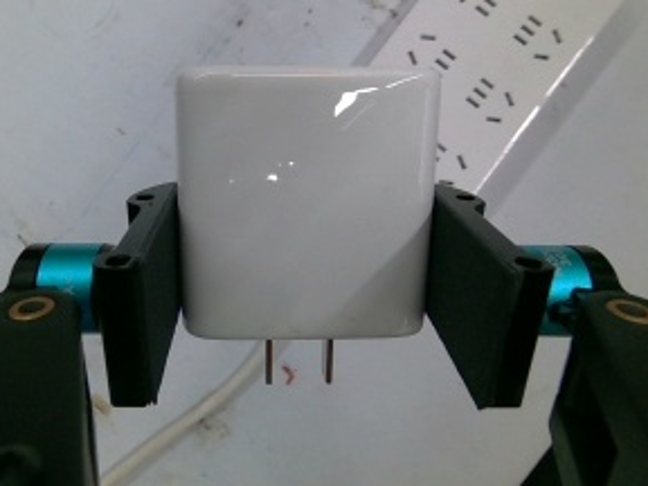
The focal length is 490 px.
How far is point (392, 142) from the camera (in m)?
0.09
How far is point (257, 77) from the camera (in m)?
0.09
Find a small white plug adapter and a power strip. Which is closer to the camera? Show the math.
Small white plug adapter: at (307, 142), depth ≈ 9.3 cm
Power strip: at (507, 19), depth ≈ 25.7 cm
Comparison: 9.3 < 25.7
Closer: small white plug adapter
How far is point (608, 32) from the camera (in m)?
0.28
